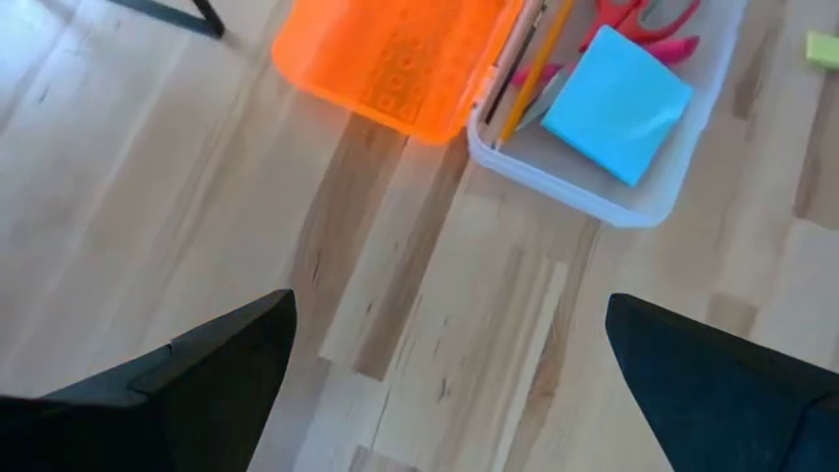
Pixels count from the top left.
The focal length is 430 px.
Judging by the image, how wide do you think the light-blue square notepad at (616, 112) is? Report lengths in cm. 7.6 cm
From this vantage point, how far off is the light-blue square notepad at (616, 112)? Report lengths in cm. 27.8 cm
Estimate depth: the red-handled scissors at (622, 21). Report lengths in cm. 29.1 cm
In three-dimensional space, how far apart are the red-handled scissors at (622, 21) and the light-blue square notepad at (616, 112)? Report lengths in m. 0.069 m
